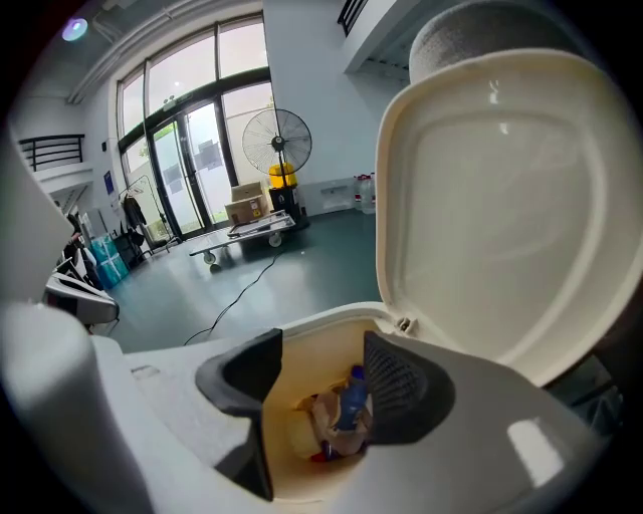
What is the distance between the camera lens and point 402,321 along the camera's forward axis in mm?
170

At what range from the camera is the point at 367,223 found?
69.50 inches

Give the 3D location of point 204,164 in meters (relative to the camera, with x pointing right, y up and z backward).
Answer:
(-2.106, 1.636, -2.061)

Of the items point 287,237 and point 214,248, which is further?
point 287,237

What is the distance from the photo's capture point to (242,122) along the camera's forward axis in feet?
6.296

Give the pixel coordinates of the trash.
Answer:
(340,416)

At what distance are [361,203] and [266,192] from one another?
1578mm

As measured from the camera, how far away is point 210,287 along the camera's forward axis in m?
1.006

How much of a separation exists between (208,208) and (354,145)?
2.864 m

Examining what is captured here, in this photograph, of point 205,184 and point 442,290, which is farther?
point 205,184

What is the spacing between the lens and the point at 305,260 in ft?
3.890

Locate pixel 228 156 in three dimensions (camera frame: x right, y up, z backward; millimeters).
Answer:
(-1615, 1716, -2094)

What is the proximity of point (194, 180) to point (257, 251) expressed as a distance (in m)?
2.254

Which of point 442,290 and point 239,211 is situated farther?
point 239,211

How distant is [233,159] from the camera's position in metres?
2.149

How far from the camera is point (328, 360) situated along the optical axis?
0.238m

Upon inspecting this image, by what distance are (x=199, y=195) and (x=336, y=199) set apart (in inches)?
99.76

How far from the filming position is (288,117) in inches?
54.64
